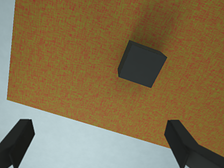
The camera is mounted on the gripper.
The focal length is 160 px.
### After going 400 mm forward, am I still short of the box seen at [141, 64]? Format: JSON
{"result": false}

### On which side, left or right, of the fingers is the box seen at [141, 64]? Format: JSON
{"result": "right"}

